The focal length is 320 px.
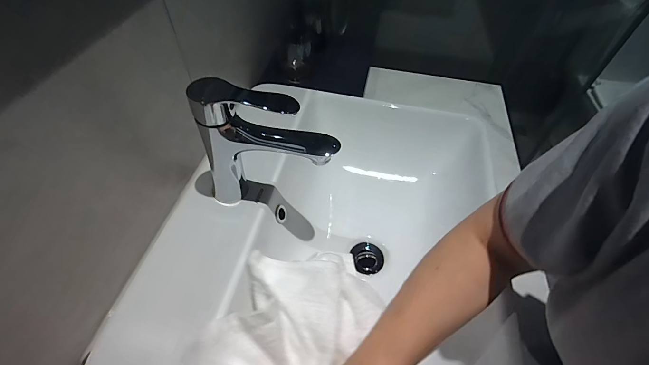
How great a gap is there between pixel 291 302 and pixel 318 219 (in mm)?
211

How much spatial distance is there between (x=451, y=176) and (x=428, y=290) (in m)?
0.356

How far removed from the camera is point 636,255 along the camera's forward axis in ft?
0.618

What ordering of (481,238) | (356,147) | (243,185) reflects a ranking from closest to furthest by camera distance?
1. (481,238)
2. (243,185)
3. (356,147)

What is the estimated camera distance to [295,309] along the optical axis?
35.6 cm

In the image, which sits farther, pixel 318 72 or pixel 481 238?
pixel 318 72

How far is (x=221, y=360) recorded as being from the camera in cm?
34.1

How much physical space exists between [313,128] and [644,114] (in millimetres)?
482

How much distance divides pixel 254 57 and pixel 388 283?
532 millimetres

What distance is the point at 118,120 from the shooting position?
0.328 meters

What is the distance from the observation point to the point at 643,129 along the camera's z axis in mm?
171

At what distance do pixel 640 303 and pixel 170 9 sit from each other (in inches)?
33.82

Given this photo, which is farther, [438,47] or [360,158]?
[438,47]

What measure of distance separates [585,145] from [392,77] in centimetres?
61.2

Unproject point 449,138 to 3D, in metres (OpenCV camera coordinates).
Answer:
(0.231, -0.081, 0.587)

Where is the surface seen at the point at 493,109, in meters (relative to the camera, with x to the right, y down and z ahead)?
(0.396, -0.171, 0.744)

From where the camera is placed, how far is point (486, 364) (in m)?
0.362

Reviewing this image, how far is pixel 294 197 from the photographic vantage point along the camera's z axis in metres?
0.540

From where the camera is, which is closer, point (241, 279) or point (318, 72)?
point (241, 279)

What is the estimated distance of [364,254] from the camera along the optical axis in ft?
1.762

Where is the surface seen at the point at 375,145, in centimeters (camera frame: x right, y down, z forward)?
(9.8, -7.1, 60.7)

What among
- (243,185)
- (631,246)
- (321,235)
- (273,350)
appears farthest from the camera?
(321,235)

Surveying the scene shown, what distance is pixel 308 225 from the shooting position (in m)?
0.531
